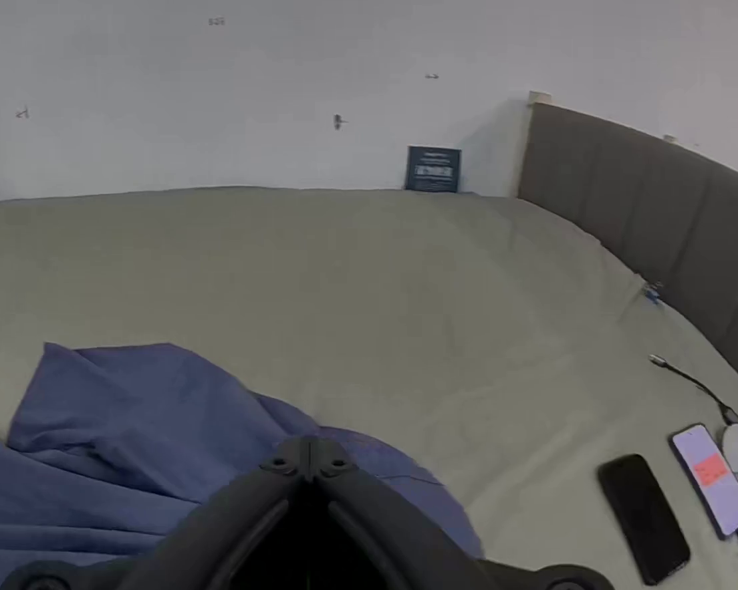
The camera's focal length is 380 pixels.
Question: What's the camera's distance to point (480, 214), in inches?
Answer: about 36.7 in

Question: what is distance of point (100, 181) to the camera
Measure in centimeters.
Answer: about 90.8 cm

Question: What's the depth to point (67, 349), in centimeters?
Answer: about 36.1 cm

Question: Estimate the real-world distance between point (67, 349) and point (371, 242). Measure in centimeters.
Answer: about 55.2 cm

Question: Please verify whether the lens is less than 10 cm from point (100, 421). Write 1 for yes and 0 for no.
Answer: 0

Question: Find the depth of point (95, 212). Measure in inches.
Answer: about 29.6 in

